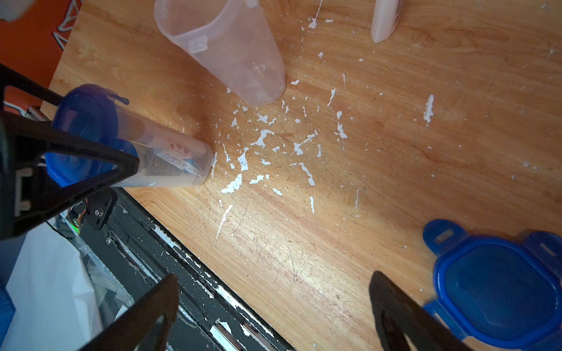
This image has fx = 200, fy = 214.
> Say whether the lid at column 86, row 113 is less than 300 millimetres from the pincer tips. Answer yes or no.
Yes.
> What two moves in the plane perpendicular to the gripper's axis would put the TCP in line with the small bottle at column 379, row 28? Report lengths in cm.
Right 11.1 centimetres, up 12.2 centimetres.
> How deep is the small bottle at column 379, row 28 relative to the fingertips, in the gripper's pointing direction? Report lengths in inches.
7.6 inches.
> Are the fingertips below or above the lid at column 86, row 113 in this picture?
Below.
